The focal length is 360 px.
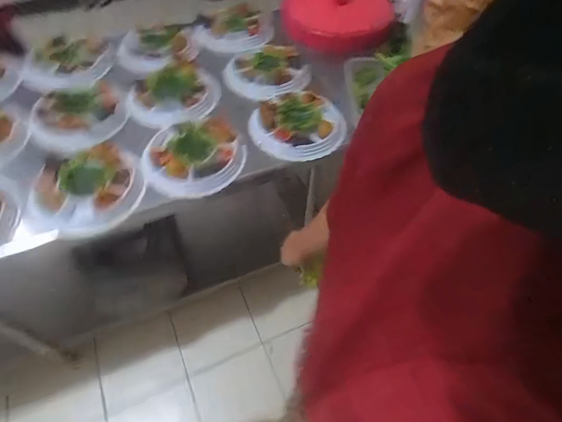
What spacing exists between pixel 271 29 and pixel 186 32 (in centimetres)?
27.3

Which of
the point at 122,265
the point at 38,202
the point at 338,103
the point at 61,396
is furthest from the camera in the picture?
the point at 61,396

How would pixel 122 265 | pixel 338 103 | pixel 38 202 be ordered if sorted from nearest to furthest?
pixel 38 202
pixel 338 103
pixel 122 265

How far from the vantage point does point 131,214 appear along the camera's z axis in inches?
28.89

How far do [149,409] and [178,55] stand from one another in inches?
46.24

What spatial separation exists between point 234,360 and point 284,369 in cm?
19.2

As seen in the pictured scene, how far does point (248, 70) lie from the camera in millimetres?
987

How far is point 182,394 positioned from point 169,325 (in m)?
0.264

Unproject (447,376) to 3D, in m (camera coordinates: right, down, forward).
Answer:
(0.103, 0.103, 0.221)

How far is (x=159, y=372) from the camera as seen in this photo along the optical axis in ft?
4.401

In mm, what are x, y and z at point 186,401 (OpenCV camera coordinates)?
(-338, 685, 1279)

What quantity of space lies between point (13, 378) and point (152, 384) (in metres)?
0.446

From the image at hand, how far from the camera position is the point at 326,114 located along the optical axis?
0.906m

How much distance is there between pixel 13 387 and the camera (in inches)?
47.13

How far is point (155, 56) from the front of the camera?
100.1cm

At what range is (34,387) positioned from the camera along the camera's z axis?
1.221 m

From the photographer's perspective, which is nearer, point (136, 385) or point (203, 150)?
point (203, 150)

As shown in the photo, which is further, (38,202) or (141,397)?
(141,397)

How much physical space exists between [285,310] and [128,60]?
3.391ft

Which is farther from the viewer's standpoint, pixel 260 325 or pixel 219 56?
pixel 260 325

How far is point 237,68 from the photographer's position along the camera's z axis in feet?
3.211

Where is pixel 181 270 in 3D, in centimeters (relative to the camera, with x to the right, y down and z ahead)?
(-32.4, 19.3, 116.5)

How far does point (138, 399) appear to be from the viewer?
49.72 inches
